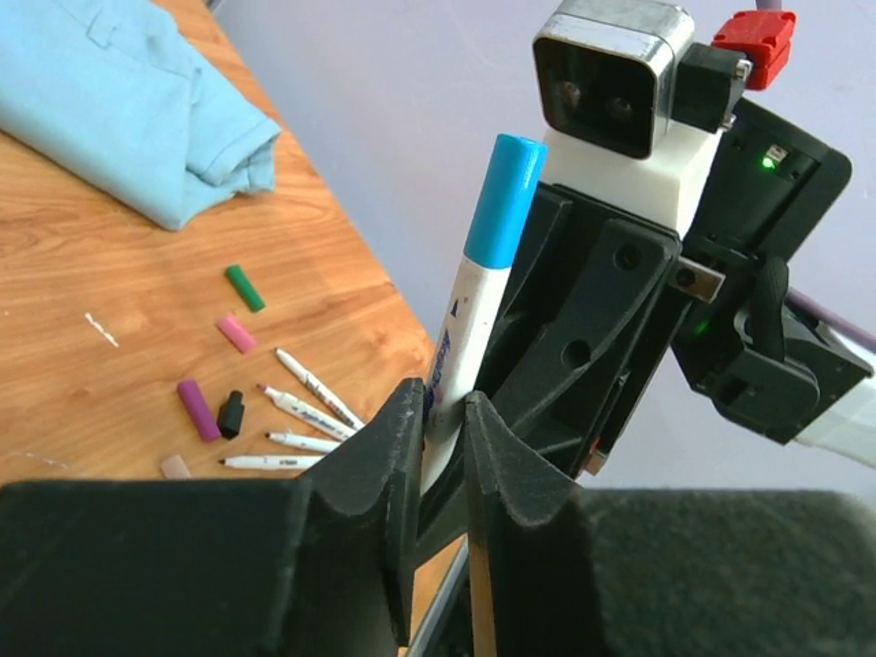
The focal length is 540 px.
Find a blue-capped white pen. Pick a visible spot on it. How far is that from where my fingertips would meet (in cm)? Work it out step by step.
Where the fingertips would meet: at (443, 400), depth ≈ 14.9 cm
Blue-capped white pen: at (515, 167), depth ≈ 11.9 cm
Ahead = object depth - fingertip depth = 11.9 - 14.9 = -3.0 cm
Right of the fingertips ≈ 1.6 cm
Down from the fingertips ≈ -5.5 cm
Distance = sqrt(ahead^2 + right^2 + down^2) = sqrt((-3.0)^2 + 1.6^2 + (-5.5)^2) = 6.5 cm
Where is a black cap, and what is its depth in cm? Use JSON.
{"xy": [229, 420], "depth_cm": 35.0}
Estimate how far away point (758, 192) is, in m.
0.211
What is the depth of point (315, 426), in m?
0.423
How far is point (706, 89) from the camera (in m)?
0.150
